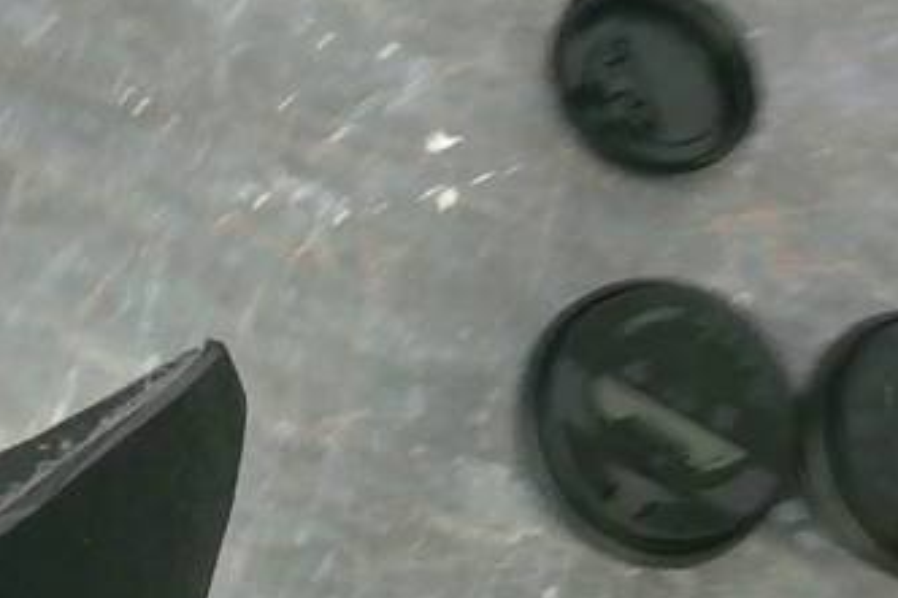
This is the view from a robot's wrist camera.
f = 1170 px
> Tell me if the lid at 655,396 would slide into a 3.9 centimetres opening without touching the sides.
no
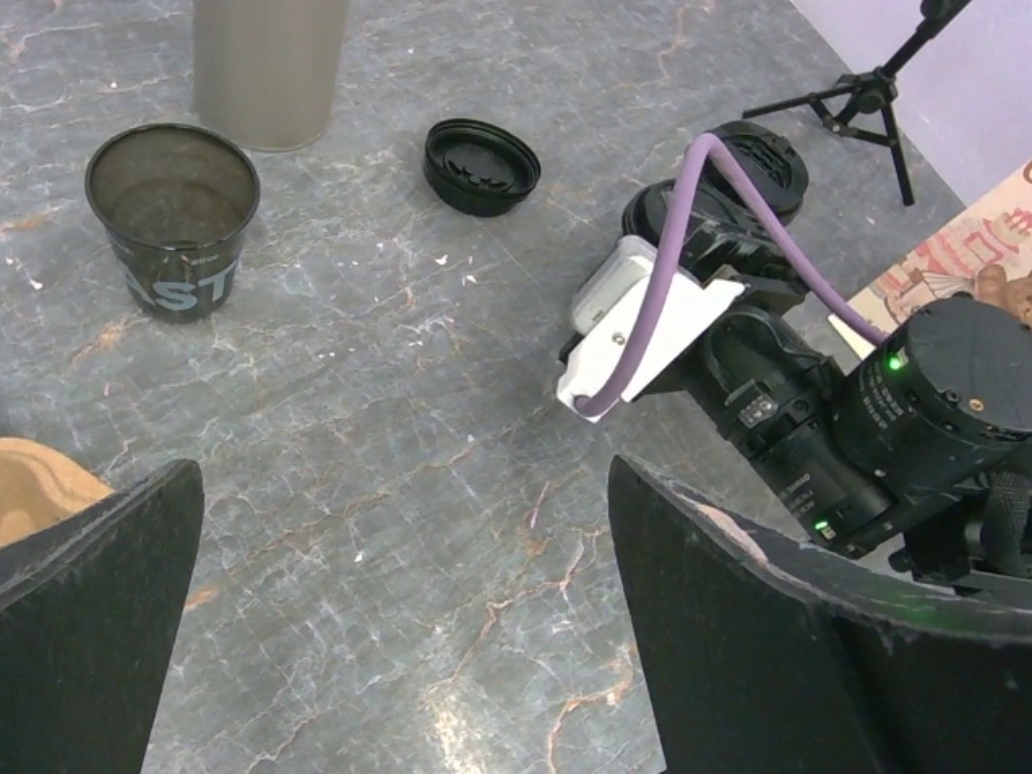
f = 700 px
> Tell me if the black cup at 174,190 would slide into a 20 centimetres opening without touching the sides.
yes
